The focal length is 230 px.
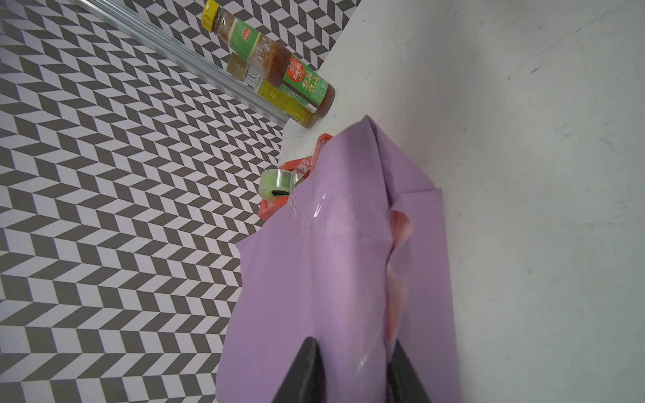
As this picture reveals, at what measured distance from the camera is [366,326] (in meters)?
0.09

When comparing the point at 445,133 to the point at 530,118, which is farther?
the point at 445,133

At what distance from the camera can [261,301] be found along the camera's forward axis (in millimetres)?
186

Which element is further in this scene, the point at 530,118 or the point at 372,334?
the point at 530,118

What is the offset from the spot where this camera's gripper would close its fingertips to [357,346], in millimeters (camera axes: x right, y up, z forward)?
(7, 5, -13)

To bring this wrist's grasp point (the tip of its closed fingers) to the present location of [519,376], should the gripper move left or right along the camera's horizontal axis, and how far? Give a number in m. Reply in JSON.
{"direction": "right", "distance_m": 0.083}

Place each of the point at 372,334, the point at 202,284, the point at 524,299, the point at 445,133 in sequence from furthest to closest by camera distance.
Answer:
the point at 202,284 → the point at 445,133 → the point at 524,299 → the point at 372,334

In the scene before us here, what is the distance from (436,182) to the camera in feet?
0.55

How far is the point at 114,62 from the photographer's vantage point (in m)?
0.48

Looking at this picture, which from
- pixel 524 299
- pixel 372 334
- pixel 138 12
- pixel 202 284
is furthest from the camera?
pixel 138 12

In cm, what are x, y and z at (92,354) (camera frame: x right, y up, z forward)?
(-31.8, -17.0, 28.9)

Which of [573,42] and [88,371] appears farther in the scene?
[88,371]

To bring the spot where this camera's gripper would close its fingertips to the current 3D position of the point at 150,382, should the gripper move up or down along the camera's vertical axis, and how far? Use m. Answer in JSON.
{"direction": "down", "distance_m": 0.169}

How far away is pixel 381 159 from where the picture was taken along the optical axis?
0.12 meters

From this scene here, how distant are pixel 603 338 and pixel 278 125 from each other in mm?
777

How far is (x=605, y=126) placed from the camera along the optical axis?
0.335 ft

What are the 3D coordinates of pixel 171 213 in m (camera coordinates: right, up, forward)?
(-0.317, -0.003, 0.425)

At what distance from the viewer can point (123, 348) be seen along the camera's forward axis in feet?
1.02

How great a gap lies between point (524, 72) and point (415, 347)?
0.534 feet

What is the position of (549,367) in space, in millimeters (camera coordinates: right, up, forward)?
(90, -62, 96)

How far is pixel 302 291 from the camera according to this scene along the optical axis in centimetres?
13.7

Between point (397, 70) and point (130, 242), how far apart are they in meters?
0.46

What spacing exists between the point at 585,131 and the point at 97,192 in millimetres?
574

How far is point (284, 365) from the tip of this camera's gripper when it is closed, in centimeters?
5.8

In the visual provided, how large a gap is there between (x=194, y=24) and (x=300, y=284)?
71.5 cm

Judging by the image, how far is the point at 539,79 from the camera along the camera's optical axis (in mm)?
130

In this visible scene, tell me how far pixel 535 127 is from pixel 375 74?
208mm
